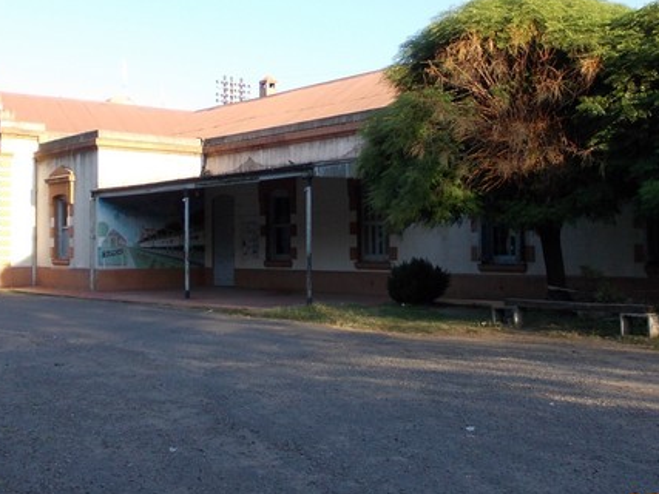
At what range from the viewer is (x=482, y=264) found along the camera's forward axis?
1987 cm

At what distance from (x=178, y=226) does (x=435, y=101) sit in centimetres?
1525

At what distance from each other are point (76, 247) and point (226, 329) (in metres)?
13.8

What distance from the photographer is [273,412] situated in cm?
777

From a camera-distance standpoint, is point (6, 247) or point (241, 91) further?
point (241, 91)

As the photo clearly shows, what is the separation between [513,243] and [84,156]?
14635 millimetres

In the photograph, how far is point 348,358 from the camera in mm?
11286

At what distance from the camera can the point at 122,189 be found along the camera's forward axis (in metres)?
24.8

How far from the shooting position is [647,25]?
43.3 feet

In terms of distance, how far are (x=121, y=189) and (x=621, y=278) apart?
14.5 m

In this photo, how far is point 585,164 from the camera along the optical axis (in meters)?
13.5

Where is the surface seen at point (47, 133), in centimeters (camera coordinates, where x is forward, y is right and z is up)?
(3138, -1058, 425)

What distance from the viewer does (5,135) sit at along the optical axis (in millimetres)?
30255

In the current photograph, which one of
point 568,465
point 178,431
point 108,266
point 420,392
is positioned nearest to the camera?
point 568,465

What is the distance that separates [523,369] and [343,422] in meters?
3.51

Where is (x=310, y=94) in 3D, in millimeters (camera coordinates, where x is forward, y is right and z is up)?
(30851, -683, 5617)

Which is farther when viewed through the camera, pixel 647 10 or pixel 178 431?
pixel 647 10

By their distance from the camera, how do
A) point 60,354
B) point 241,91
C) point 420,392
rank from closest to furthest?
point 420,392 < point 60,354 < point 241,91

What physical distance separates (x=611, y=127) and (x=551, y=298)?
13.1 feet

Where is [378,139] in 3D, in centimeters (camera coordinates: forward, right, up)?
(1504, 89, 193)

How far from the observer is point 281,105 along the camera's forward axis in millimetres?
31341

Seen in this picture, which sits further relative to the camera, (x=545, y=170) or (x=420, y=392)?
(x=545, y=170)

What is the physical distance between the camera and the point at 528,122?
13903 millimetres
